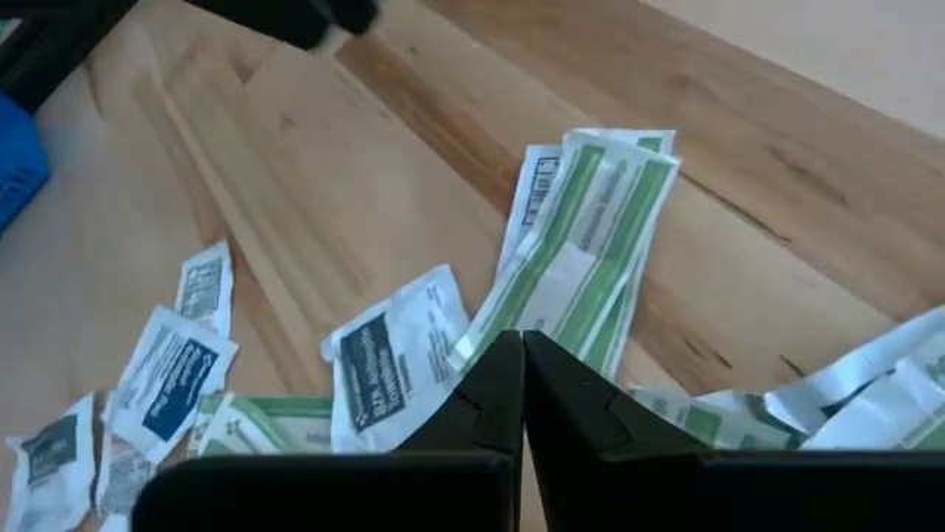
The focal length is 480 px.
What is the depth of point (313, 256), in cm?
18.9
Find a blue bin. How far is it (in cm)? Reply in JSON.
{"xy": [24, 163], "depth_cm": 29.3}
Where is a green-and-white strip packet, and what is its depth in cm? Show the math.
Position in the image: (563, 281)
Edge pixels: (522, 241), (622, 293)
Size in pixels = √((622 - 522)² + (293 - 241)²) = 113 px
Physical size ≈ 3.5 cm
Distance from the camera = focal length · physical size / size in pixels = 480 · 3.5 / 113 = 14.9 cm
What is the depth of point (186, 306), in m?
0.207
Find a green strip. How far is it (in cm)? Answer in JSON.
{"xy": [579, 322], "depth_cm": 13.4}
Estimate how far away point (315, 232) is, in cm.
19.3
